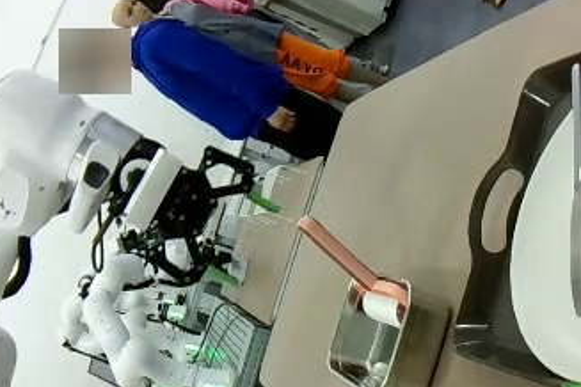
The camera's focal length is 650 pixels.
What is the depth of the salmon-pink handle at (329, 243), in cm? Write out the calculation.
Actual size ≈ 10.7 cm
Edges: (302, 217), (372, 285)
Apparent size = sqrt((372 - 302)^2 + (285 - 217)^2) = 98 px
Distance from the camera = focal length * actual size / apparent size = 650 * 10.7 / 98 = 71.0 cm
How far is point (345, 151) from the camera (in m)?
1.21
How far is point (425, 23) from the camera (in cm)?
361.2
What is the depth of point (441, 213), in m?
0.77
